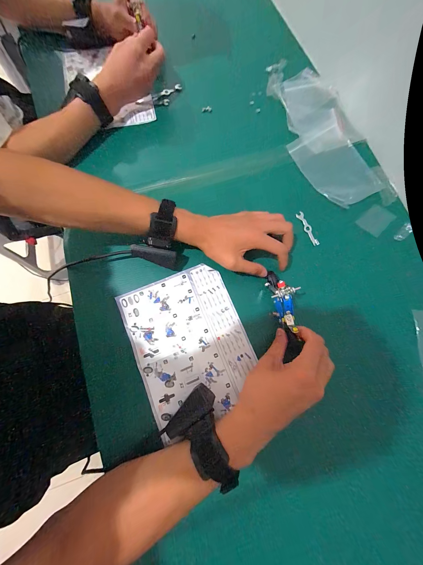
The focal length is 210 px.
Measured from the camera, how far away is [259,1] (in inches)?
19.49

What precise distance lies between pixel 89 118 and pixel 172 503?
560mm

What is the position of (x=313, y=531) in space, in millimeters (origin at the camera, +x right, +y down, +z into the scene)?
(204, 496, 419)

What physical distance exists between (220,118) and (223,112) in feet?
0.044

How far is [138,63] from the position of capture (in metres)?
0.369

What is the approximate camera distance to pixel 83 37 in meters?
0.454

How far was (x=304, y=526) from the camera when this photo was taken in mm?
430

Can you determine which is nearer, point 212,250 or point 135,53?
point 212,250

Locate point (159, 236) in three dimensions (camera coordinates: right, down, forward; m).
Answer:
(-0.076, -0.068, 0.308)

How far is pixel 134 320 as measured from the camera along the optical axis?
328 mm

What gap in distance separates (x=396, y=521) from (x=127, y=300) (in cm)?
65.5

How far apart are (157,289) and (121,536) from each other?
278 mm

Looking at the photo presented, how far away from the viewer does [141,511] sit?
0.726ft

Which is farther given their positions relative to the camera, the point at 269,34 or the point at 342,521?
the point at 269,34

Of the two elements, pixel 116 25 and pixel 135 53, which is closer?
pixel 135 53

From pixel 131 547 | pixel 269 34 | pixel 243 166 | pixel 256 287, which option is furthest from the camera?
pixel 269 34

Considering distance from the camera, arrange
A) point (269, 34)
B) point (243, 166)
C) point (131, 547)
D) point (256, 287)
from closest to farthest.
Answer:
point (131, 547), point (256, 287), point (243, 166), point (269, 34)

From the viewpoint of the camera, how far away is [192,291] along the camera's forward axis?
0.341m

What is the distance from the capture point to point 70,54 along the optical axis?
444mm

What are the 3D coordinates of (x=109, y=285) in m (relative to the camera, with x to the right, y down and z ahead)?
(-0.174, 0.006, 0.359)

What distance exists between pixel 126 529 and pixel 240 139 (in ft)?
1.968

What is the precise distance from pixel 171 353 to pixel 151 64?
506 mm

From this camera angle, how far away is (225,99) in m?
0.438
